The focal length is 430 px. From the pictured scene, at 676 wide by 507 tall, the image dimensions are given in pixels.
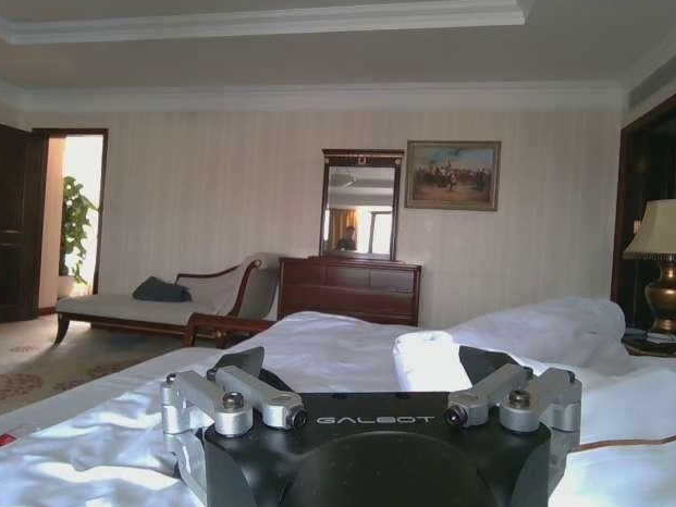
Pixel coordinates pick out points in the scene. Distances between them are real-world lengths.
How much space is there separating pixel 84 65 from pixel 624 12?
13.094 ft

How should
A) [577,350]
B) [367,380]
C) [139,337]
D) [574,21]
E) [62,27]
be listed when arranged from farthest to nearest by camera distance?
[139,337]
[62,27]
[574,21]
[367,380]
[577,350]

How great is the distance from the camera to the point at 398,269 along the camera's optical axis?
326.1cm

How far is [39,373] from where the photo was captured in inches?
106.85

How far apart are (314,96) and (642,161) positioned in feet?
8.77

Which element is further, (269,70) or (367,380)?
(269,70)

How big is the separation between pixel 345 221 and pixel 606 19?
225.2 centimetres

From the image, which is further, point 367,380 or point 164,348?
point 164,348

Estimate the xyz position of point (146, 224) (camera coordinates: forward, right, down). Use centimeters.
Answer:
(411.5, -184.3, -27.8)

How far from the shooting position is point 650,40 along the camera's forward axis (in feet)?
9.16

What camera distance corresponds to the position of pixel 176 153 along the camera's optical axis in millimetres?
4076

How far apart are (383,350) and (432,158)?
2.65 meters

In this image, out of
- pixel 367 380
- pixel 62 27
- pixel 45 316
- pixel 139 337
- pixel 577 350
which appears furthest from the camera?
pixel 45 316

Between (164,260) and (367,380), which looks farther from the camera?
(164,260)

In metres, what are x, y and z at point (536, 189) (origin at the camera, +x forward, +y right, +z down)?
(3.486, 1.606, -0.518)

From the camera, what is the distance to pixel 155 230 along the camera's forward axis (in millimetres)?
4101

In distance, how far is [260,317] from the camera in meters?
3.68

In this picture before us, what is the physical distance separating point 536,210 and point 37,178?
4.67 m

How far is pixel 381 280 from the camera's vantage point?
3.29 meters

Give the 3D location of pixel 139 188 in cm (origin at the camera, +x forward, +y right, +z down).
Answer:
(413.1, -191.3, -62.5)

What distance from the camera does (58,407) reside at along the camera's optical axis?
1165 millimetres

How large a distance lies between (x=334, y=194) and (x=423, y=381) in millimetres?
3347

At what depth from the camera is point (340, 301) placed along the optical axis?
10.972 feet
